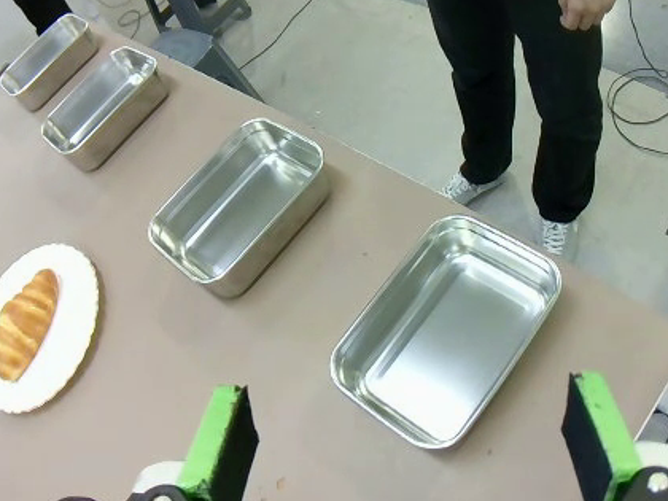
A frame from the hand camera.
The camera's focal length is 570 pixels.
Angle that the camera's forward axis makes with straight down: 34 degrees
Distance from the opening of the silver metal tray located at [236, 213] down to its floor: 5cm
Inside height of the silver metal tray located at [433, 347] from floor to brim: 5cm
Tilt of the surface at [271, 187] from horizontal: 1 degree
